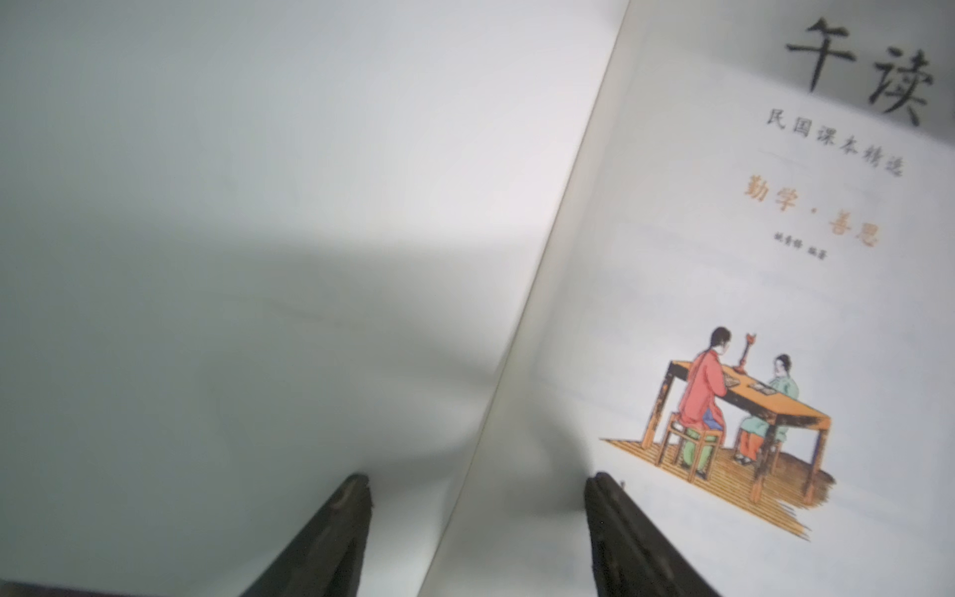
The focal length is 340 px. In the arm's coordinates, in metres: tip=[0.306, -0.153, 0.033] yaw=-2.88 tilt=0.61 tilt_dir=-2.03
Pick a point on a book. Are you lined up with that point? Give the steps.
Book: at (232, 336)
Going straight down, the gripper lands at: (464, 469)
Offset right in the picture ~ -0.062 m
Offset up in the picture ~ 0.040 m
Picture right, in the arm's axes = (cos(yaw), sin(yaw)) = (cos(-2.88), sin(-2.88)) = (-0.966, -0.259)
Picture up, in the arm's axes = (-sin(yaw), cos(yaw)) = (0.259, -0.966)
Move = offset right * picture right + offset up * picture up = -0.062 * (-0.966, -0.259) + 0.040 * (0.259, -0.966) = (0.070, -0.023) m
New position = tip + move = (0.306, -0.153) + (0.070, -0.023) = (0.376, -0.176) m
Distance to move = sqrt(0.070**2 + (-0.023)**2) = 0.074 m
Lined up (within 0.02 m)? 0.074 >= 0.02, so no
